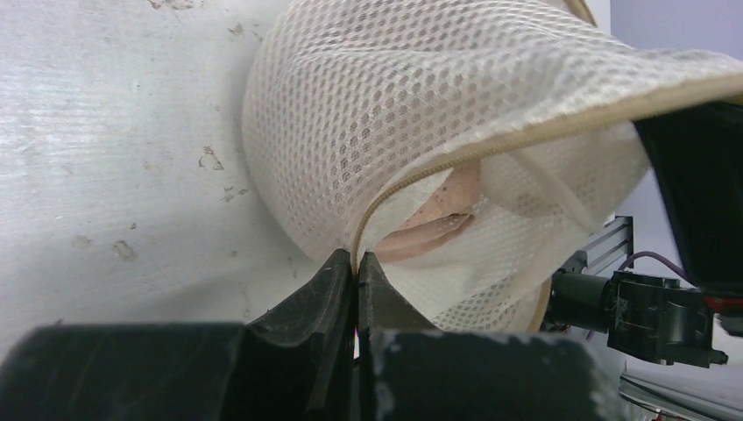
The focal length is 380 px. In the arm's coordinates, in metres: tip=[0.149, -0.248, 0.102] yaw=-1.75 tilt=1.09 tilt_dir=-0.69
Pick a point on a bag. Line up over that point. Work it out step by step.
Bag: pixel (444, 151)
Where the gripper would land: (304, 251)
Offset right in the picture ≈ -0.002 m
Offset up in the picture ≈ 0.036 m
Picture right, in the arm's axes = (cos(yaw), sin(yaw)) = (cos(-1.75), sin(-1.75)) = (-0.178, -0.984)
Picture up, in the arm's axes = (-sin(yaw), cos(yaw)) = (0.984, -0.178)
Move = offset right × picture right + offset up × picture up = -0.002 × (-0.178, -0.984) + 0.036 × (0.984, -0.178) = (0.036, -0.004) m
Goal = tip + move = (0.149, -0.248) + (0.036, -0.004) = (0.185, -0.252) m
Distance to move = √(0.036² + (-0.004)²) = 0.036 m
Lined up to begin with (within 0.02 m)? 0.036 ≥ 0.02, so no
